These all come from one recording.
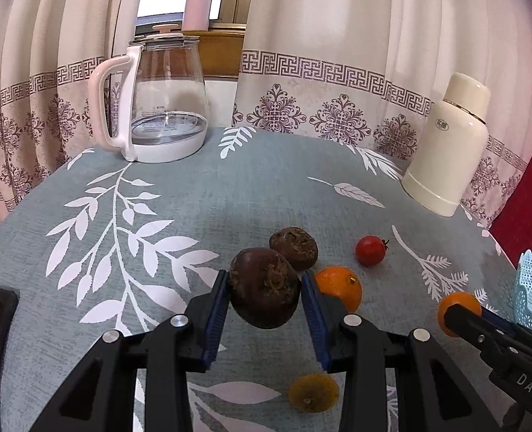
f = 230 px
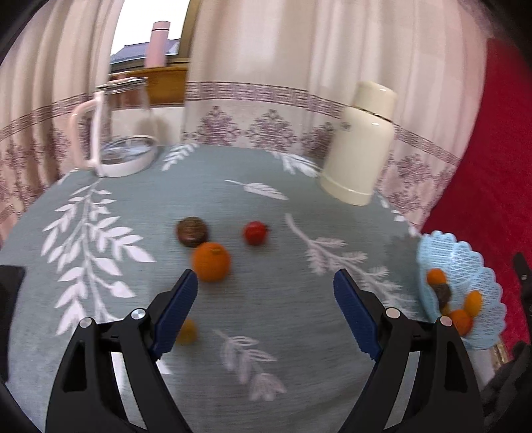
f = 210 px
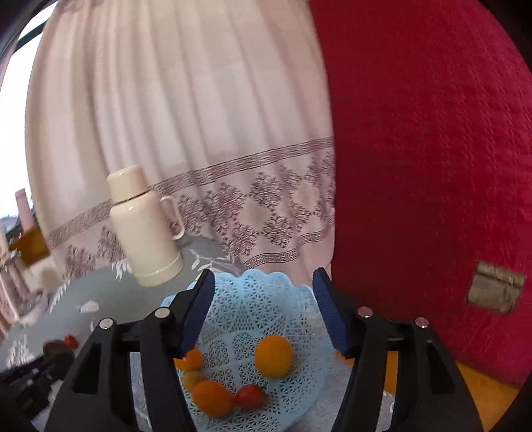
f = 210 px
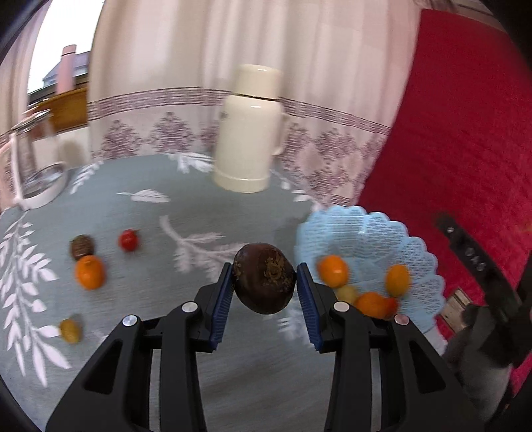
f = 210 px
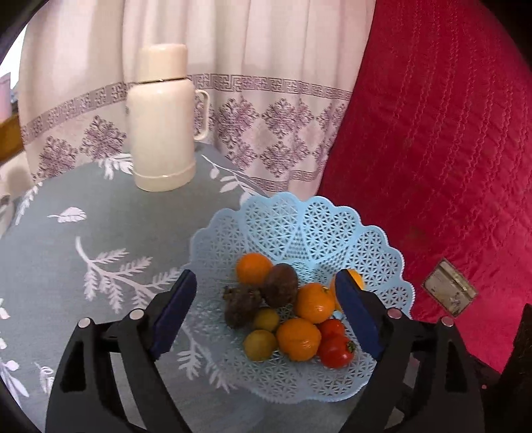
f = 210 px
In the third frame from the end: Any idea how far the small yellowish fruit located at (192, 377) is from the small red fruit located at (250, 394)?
Roughly 0.063 meters.
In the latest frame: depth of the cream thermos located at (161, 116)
Its depth is about 0.250 meters.
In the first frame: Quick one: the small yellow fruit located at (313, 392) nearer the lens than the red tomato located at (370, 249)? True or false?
True.
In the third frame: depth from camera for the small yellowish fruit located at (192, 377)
The small yellowish fruit located at (192, 377) sits about 0.148 meters away.
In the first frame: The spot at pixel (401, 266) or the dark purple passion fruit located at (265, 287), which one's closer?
Should be the dark purple passion fruit located at (265, 287).
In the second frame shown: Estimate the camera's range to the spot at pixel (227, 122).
I'd say 0.515 meters.
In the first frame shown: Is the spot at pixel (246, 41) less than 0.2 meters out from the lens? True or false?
False.
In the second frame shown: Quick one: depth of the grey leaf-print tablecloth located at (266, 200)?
Maybe 0.329 meters.
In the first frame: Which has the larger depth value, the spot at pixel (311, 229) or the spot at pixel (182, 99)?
My answer is the spot at pixel (182, 99).
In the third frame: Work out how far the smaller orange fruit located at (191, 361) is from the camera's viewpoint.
0.163 meters.
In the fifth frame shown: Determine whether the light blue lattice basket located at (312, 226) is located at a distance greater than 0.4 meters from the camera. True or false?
False.
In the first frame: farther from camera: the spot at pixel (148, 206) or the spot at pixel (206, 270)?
The spot at pixel (148, 206) is further.
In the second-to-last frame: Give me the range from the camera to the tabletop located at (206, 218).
It's about 0.305 meters away.
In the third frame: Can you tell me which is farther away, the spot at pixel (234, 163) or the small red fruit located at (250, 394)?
It's the spot at pixel (234, 163).
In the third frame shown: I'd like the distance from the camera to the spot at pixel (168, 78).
0.497 meters, roughly.
